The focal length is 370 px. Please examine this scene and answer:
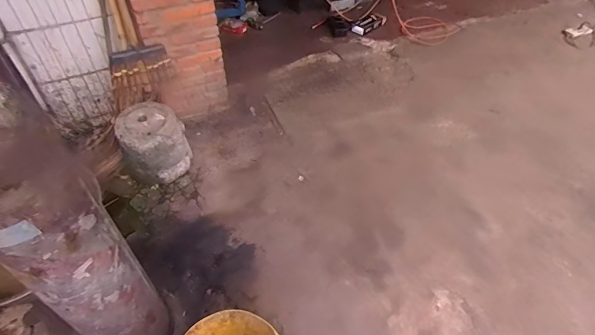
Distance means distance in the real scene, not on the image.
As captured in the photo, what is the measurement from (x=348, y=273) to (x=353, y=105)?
3.750 ft

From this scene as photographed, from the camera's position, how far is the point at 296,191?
191.5 cm

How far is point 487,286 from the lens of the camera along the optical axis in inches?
62.68

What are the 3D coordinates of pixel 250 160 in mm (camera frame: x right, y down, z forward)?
(-258, -37, 2049)

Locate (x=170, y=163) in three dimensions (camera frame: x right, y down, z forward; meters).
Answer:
(-0.618, -0.022, 1.814)

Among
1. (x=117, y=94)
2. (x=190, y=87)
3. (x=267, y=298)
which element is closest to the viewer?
(x=267, y=298)

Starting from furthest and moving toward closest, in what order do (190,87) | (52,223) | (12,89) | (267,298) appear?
(190,87) > (267,298) > (52,223) > (12,89)

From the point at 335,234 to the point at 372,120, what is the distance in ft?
2.792

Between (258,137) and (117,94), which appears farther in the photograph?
(258,137)

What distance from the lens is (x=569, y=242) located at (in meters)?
1.700

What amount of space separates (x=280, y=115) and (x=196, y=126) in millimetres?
490

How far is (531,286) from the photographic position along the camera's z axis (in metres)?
1.580

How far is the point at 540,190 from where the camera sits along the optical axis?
6.664 ft

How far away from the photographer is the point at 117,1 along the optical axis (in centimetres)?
160.2

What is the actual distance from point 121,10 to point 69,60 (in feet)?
1.324

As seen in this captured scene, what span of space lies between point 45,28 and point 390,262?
6.130 feet

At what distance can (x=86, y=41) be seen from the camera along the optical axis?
1775mm

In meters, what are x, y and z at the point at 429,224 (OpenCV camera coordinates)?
(0.655, 0.283, 1.853)

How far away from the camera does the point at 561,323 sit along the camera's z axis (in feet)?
4.851

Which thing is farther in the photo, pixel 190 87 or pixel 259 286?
pixel 190 87

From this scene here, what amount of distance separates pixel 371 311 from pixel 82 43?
176.8 centimetres

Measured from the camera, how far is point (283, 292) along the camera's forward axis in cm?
154.9

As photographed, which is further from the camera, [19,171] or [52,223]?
[52,223]
